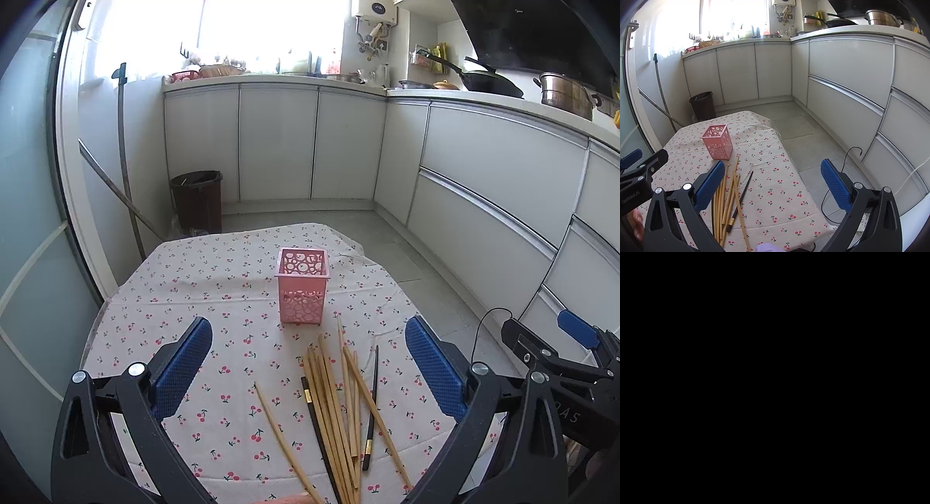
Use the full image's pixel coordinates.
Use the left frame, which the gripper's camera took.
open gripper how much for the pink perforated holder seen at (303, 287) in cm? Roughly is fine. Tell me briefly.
Around 7 centimeters across.

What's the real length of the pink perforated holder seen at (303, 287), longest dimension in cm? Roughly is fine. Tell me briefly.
I make the pink perforated holder seen at (303, 287) about 13 centimeters.

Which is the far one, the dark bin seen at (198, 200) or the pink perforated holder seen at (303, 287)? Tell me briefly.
The dark bin, it's more distant.

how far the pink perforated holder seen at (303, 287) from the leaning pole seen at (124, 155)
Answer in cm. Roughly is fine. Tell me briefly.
approx 65 centimeters

